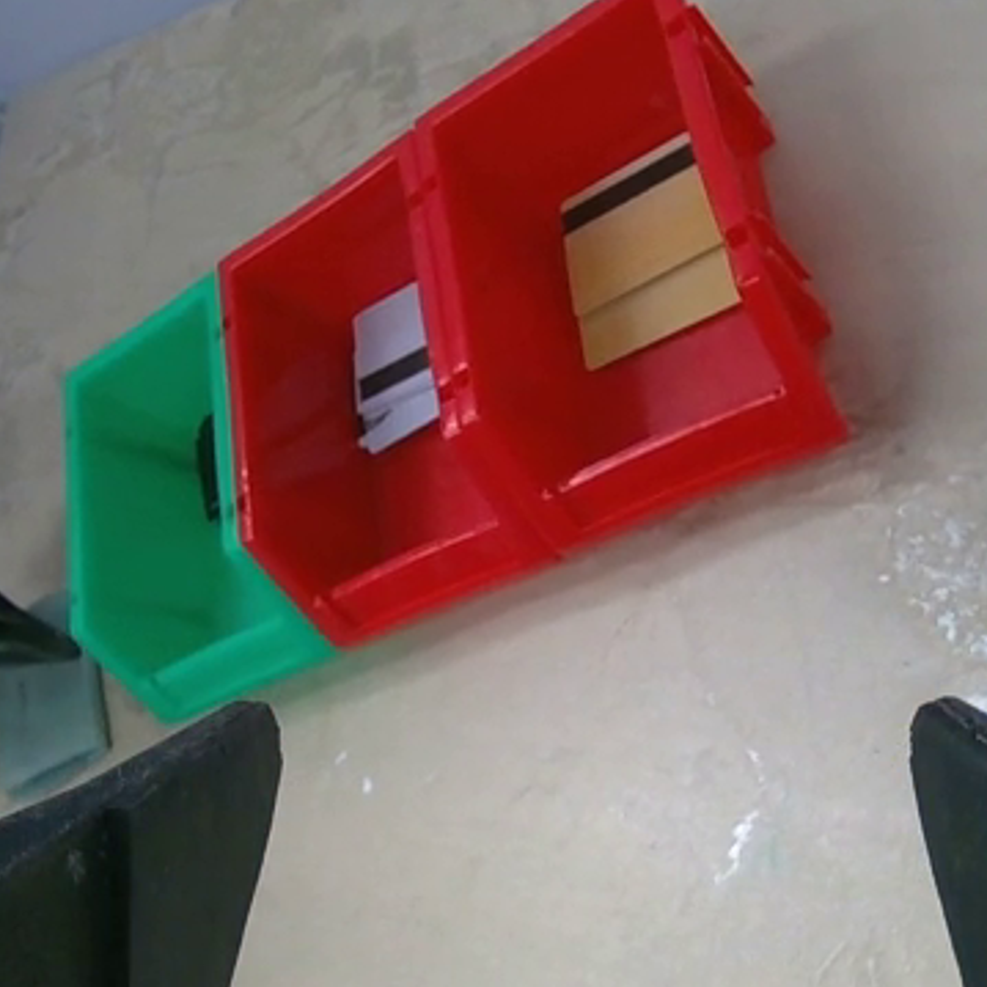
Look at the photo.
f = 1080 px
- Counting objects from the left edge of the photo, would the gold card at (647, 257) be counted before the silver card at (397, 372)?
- No
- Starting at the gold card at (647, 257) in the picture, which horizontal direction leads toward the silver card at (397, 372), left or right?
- Left
